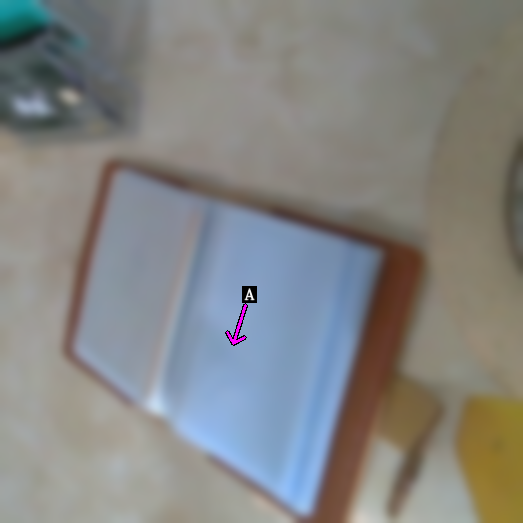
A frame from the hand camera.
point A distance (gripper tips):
97 mm
